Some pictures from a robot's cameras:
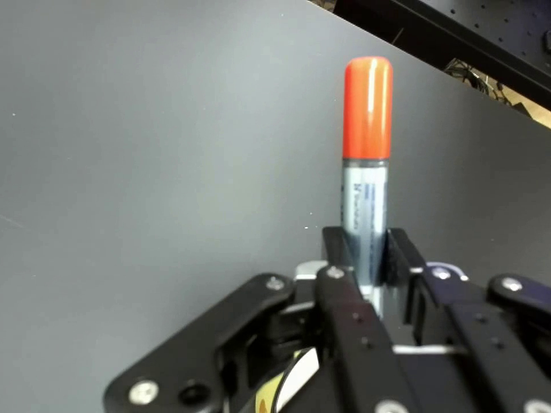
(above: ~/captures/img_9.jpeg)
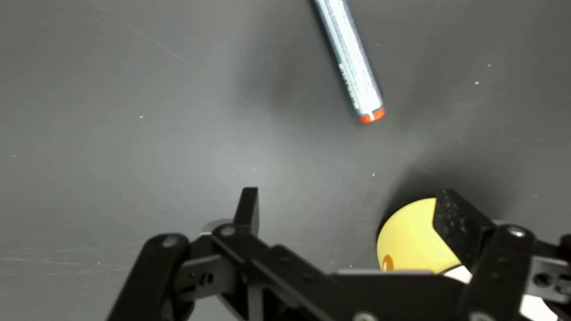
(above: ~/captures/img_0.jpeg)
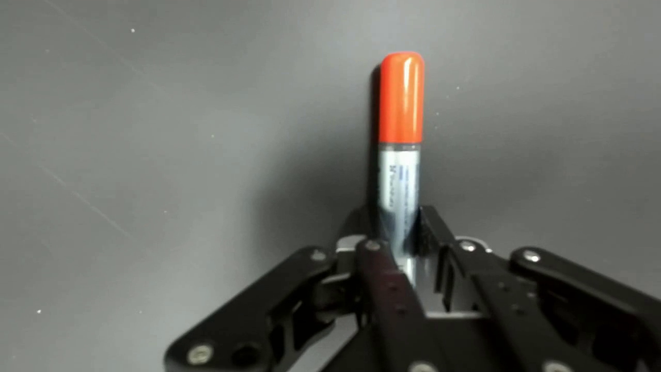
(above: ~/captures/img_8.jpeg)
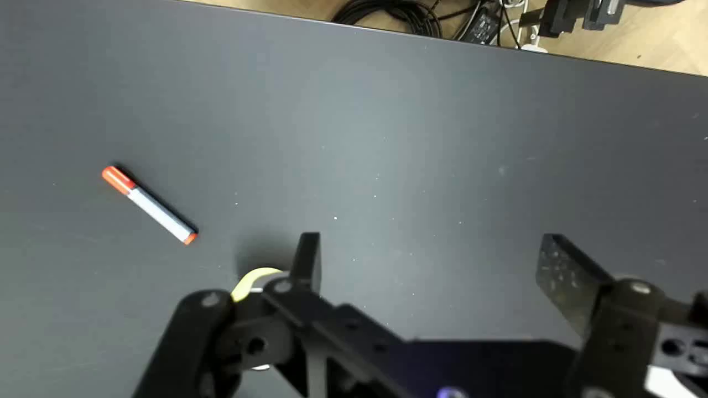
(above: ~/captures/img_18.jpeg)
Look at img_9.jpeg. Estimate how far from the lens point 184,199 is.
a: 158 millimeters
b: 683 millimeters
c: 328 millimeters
c: 328 millimeters
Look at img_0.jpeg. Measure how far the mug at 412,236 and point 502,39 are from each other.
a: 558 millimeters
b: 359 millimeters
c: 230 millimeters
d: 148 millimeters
d: 148 millimeters
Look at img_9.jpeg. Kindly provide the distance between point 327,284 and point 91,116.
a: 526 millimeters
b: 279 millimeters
b: 279 millimeters
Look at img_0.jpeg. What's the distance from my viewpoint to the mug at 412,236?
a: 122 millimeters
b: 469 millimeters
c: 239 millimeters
c: 239 millimeters
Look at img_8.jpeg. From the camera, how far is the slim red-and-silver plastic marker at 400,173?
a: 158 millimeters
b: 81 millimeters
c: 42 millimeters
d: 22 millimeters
a: 158 millimeters
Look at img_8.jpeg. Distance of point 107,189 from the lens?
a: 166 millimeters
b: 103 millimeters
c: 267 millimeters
a: 166 millimeters
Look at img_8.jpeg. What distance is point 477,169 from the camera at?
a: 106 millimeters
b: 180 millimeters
b: 180 millimeters
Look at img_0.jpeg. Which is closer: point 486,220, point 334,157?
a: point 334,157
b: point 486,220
b: point 486,220
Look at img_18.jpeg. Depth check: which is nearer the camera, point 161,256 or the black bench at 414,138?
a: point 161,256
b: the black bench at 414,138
b: the black bench at 414,138
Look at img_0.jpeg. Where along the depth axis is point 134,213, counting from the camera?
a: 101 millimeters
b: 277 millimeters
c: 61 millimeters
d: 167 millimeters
b: 277 millimeters
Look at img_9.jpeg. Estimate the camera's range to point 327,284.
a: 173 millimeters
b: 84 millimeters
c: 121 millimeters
c: 121 millimeters
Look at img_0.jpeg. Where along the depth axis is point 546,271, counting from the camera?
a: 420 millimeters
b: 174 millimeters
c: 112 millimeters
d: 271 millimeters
c: 112 millimeters
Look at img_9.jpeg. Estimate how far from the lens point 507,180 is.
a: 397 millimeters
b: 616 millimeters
a: 397 millimeters
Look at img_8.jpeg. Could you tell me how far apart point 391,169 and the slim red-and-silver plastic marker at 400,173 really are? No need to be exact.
4 millimeters.
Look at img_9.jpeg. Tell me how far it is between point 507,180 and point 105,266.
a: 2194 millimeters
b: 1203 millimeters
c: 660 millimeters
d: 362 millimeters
d: 362 millimeters
